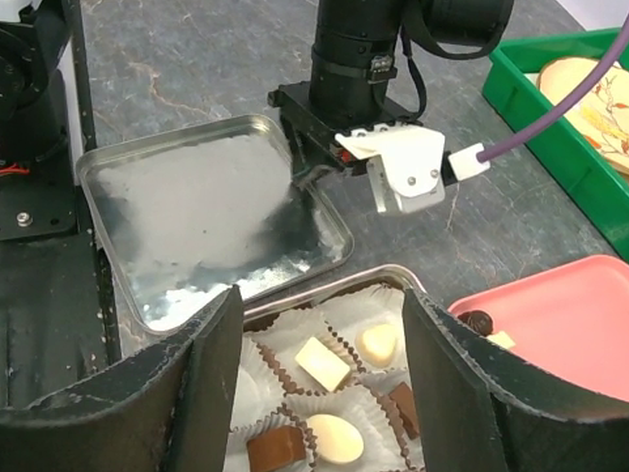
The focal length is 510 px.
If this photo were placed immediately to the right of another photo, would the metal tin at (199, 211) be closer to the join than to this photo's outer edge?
yes
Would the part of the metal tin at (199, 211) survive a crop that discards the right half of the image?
yes
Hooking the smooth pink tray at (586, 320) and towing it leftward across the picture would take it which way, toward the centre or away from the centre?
toward the centre
